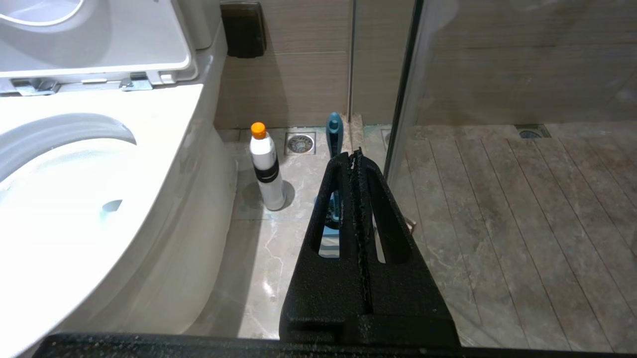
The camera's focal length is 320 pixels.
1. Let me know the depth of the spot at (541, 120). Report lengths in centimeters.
About 96.6 centimeters.
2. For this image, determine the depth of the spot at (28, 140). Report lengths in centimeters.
About 52.6 centimeters.
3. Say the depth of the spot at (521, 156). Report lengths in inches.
About 35.0 inches.
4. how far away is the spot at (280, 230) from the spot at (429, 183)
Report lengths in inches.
About 16.2 inches.
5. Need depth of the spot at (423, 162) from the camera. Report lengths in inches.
About 35.6 inches.
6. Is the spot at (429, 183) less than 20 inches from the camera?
No.
